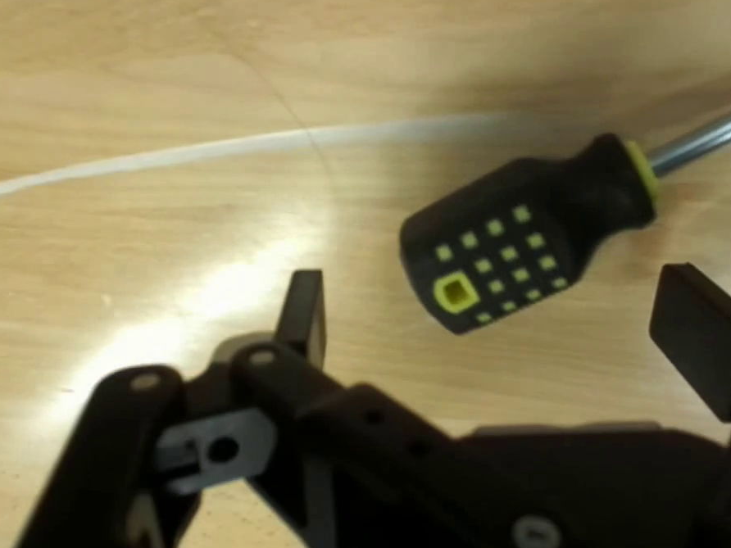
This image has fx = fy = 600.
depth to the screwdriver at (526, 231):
15 cm
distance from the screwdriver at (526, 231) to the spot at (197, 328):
13 cm
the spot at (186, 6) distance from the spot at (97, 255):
10 cm
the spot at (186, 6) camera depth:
17 cm
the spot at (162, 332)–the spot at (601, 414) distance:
16 cm
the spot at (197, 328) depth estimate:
23 cm
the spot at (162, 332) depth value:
23 cm
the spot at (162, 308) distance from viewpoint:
22 cm
